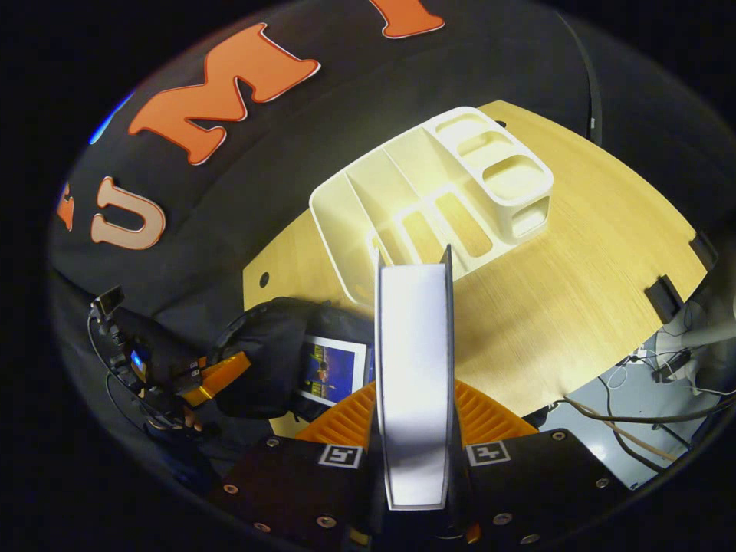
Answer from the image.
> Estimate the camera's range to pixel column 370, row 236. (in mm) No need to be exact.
537 millimetres
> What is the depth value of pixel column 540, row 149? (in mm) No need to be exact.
364 millimetres
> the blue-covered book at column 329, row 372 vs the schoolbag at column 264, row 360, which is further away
the blue-covered book
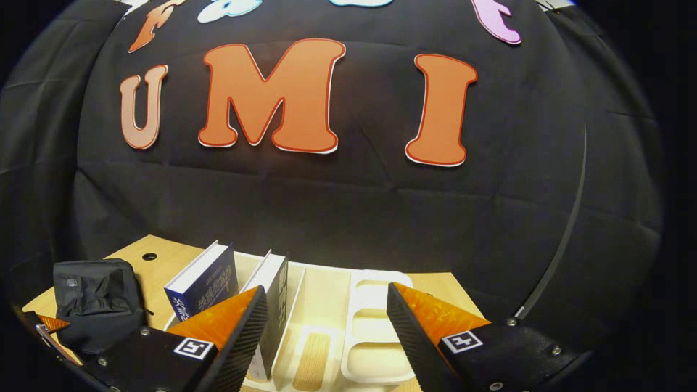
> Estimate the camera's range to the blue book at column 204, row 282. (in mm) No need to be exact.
235 millimetres
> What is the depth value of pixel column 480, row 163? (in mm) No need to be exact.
501 millimetres
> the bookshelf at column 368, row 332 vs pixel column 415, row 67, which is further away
pixel column 415, row 67
